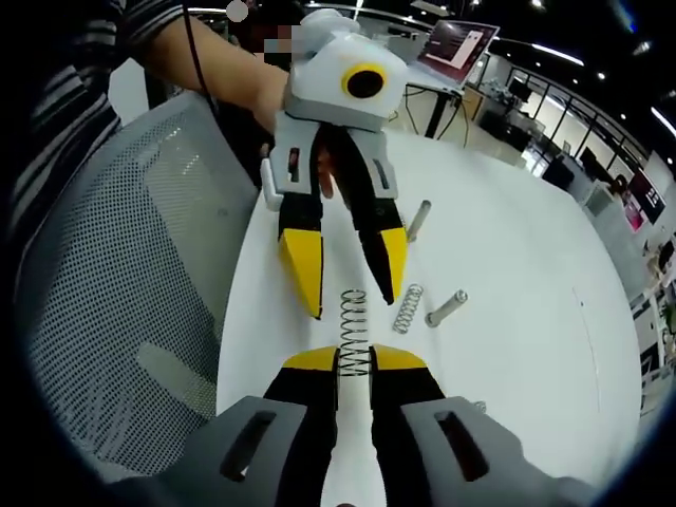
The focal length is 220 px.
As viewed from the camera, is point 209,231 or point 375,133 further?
point 209,231

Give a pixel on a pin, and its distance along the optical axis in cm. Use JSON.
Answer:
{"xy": [446, 306], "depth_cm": 17.8}

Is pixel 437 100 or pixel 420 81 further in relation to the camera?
pixel 437 100

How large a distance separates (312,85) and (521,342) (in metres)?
0.329

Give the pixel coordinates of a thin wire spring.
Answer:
(354, 317)

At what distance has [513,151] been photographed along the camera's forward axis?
3095 mm

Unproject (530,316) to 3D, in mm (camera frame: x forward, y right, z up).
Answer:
(221, 254, -89)

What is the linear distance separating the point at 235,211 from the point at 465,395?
330 millimetres

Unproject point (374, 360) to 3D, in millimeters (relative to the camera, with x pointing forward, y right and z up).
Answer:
(93, 13, -49)

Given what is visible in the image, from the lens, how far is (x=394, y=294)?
131 mm

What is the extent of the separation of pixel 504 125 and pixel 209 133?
4.772 metres

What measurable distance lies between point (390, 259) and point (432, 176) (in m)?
0.317

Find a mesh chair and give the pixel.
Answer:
(127, 264)

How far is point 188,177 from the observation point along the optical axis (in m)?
0.181

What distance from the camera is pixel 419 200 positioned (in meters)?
0.327

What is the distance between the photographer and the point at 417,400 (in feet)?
0.193

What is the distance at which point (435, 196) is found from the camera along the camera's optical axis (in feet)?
1.118

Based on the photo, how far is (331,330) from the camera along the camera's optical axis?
0.192 m

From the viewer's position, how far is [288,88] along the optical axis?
110mm

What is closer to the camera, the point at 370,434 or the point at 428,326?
the point at 370,434
